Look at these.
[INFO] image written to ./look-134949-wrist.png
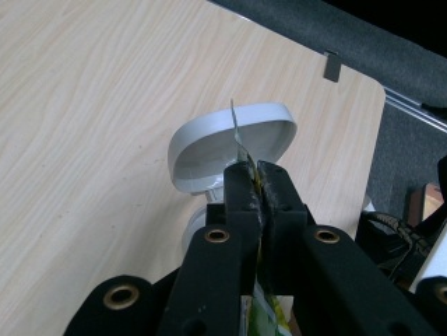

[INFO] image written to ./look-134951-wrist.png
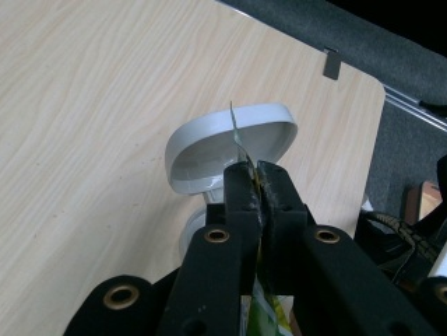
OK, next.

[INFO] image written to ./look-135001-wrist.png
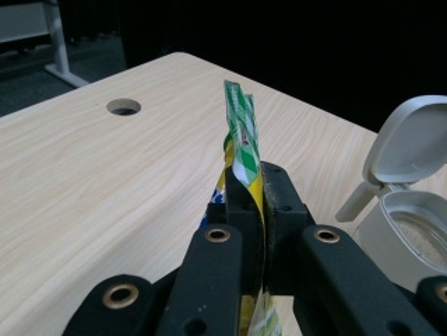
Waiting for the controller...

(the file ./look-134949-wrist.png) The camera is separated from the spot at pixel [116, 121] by 34cm.
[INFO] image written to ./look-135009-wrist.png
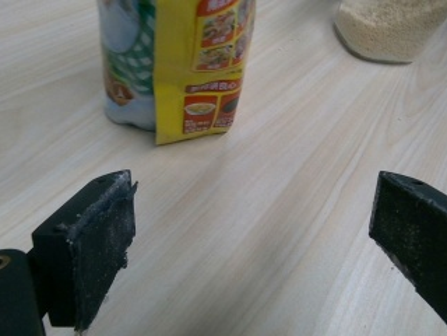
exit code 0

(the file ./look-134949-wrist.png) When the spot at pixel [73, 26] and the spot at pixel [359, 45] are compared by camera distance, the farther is the spot at pixel [359, 45].
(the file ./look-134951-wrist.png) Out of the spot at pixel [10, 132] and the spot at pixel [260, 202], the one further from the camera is the spot at pixel [10, 132].
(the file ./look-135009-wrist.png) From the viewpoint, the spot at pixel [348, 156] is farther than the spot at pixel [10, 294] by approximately 14cm.
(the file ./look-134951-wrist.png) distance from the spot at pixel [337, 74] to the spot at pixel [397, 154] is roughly 95cm
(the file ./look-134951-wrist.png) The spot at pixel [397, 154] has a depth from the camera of 120cm.
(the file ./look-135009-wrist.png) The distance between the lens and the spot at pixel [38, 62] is 20cm.
